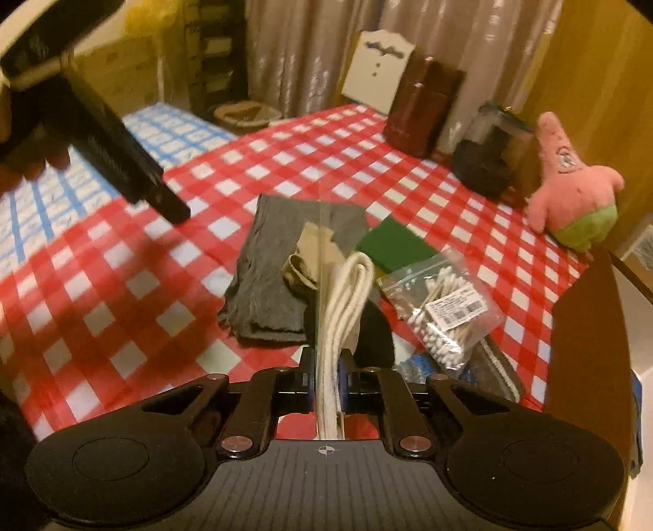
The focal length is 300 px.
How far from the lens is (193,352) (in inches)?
8.47

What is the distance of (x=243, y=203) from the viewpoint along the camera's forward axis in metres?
0.34

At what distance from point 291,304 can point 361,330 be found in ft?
0.20

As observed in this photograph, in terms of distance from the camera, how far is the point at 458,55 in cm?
100.5

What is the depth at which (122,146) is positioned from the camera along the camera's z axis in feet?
0.40

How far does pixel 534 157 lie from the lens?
17.44 inches

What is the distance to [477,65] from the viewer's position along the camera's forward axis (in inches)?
38.32

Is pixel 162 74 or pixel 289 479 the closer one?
pixel 289 479

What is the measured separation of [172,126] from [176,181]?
970mm

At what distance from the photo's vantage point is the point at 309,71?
148.7 centimetres

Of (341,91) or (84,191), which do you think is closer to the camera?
(84,191)

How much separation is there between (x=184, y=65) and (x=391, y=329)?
1.99 meters

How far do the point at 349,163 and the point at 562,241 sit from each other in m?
0.40

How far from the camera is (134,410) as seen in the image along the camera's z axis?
0.06 meters

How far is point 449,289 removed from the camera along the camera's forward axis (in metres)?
0.24

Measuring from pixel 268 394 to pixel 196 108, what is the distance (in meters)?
2.16

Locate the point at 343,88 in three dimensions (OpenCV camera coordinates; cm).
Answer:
(9.0, -98.0, 132.0)

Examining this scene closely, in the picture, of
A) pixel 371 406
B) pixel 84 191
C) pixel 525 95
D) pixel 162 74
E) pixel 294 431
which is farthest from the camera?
pixel 162 74

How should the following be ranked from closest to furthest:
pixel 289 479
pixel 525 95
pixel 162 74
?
pixel 289 479 < pixel 525 95 < pixel 162 74

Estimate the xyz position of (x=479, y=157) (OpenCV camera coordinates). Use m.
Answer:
(0.263, -0.215, 0.444)

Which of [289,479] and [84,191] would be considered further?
[84,191]

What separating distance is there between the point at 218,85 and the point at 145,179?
84.67 inches

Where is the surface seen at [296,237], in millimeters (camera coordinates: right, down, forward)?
(-29, -47, 309)
